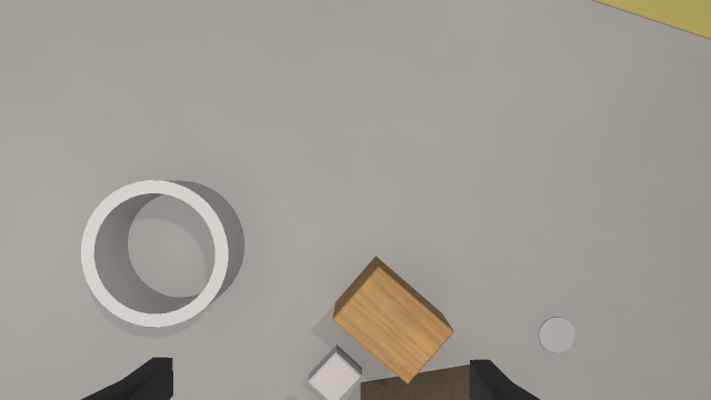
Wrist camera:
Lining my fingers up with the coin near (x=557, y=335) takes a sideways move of 6.1 inches right.
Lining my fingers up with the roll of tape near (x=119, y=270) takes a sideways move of 5.9 inches left.
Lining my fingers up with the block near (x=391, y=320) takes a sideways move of 1.3 inches right.
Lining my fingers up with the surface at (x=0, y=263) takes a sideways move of 9.7 inches left.
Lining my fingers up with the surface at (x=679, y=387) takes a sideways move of 9.6 inches right.
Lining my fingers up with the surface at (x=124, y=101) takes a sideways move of 6.1 inches left.
